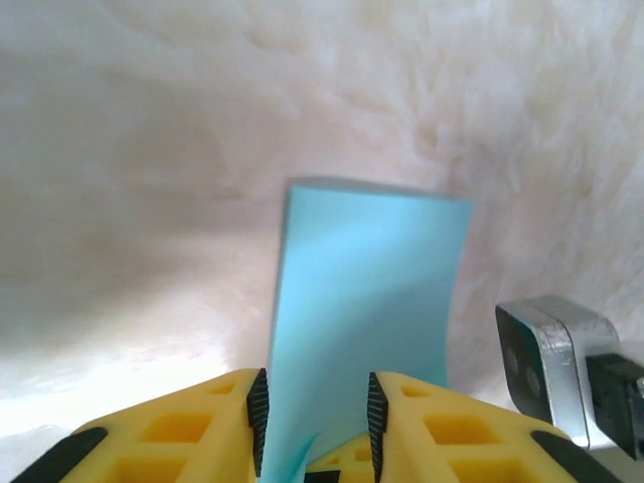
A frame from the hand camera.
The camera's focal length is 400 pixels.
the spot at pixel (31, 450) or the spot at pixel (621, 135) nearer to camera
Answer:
The spot at pixel (31, 450)
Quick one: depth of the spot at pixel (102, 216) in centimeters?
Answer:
10.0 cm
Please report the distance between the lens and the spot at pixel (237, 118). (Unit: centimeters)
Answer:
11.4 cm
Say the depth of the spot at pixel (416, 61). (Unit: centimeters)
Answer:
14.6 cm
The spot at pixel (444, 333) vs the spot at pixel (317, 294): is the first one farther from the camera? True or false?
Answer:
True
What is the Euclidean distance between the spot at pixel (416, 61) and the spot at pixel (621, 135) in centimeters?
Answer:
19.7 cm
